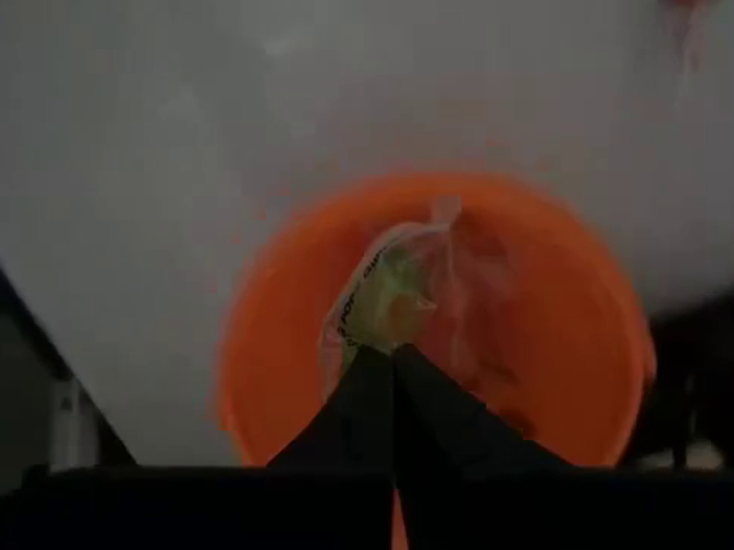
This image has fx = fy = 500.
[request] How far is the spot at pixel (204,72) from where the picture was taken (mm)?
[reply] It's 253 millimeters away.
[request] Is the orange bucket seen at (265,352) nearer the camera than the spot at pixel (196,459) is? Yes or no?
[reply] Yes
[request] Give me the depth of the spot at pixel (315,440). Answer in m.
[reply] I'd say 0.063 meters.
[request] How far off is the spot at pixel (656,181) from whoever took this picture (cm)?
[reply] 25.8 centimeters, roughly.
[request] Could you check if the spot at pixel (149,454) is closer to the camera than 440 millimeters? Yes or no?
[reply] Yes
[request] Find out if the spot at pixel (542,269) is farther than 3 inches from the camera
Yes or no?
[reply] Yes
